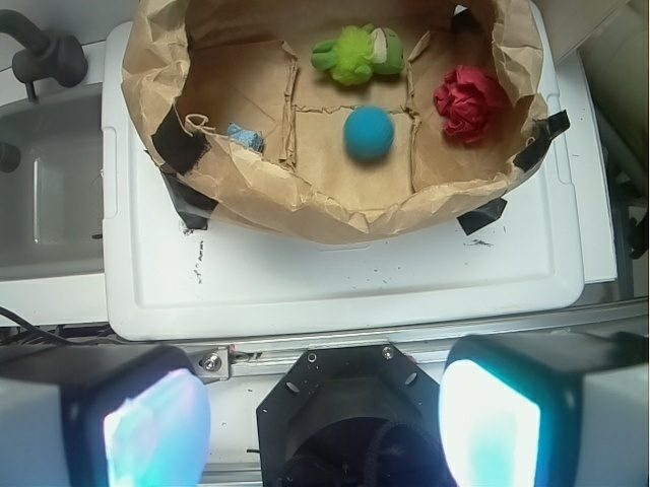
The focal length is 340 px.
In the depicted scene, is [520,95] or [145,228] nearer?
[520,95]

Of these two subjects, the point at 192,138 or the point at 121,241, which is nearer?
the point at 192,138

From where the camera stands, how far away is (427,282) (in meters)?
0.28

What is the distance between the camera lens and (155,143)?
172 mm

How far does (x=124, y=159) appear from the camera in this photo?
29.2 cm

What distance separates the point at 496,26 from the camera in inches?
7.49

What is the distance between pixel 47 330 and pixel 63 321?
20mm

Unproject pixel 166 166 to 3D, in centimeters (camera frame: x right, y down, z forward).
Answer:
(-7.8, -4.5, 18.1)

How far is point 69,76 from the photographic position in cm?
29.1

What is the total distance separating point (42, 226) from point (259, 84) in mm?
241

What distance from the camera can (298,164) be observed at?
28.4 centimetres

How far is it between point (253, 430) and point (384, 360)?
0.13 meters

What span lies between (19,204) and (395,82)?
0.37 m

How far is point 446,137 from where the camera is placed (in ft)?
0.93

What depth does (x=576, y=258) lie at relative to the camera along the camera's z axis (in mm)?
279

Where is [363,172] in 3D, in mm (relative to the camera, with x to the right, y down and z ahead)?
(46, -64, 284)

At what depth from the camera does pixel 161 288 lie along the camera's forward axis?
0.934 ft

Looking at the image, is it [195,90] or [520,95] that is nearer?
[520,95]

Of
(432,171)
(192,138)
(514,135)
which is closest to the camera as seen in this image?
(192,138)

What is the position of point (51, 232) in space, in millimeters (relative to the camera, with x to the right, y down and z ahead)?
(-239, -14, 297)

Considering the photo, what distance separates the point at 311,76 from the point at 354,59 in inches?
1.83

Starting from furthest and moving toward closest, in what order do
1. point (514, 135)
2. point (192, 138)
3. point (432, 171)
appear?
point (432, 171) → point (514, 135) → point (192, 138)

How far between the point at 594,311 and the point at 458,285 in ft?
0.43
